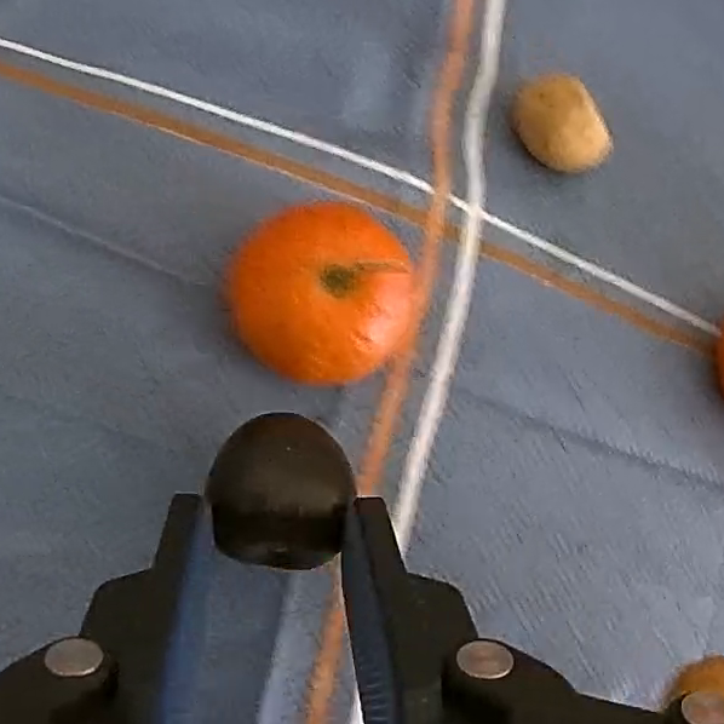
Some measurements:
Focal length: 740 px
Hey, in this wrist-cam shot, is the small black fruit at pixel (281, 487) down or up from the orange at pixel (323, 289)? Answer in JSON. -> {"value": "down"}
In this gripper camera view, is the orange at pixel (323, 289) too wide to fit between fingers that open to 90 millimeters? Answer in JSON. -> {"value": false}
